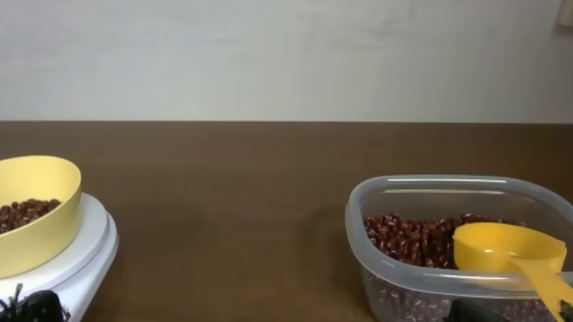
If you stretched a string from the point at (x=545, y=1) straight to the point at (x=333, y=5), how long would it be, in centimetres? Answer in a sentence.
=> Between the point at (x=545, y=1) and the point at (x=333, y=5), the distance is 27.1 centimetres.
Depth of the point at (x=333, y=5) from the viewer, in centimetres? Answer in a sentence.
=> Measured from the camera, the point at (x=333, y=5) is 54.8 centimetres away.
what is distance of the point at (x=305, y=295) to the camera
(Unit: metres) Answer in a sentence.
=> The estimated depth of the point at (x=305, y=295) from the camera is 0.319 metres.
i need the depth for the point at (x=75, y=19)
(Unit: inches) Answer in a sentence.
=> The camera is separated from the point at (x=75, y=19) by 22.0 inches.
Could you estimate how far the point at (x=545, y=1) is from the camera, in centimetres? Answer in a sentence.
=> In camera coordinates, the point at (x=545, y=1) has a depth of 54.3 centimetres.
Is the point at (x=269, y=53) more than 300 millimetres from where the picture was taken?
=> yes
